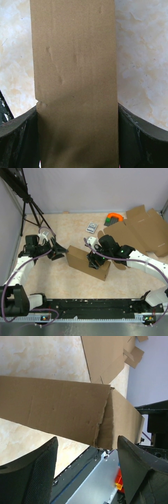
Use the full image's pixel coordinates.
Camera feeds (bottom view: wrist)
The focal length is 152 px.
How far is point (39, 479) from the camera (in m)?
0.084
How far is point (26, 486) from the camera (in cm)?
6.7
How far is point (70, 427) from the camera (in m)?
0.159
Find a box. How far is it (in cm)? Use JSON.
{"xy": [49, 411], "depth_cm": 17.3}
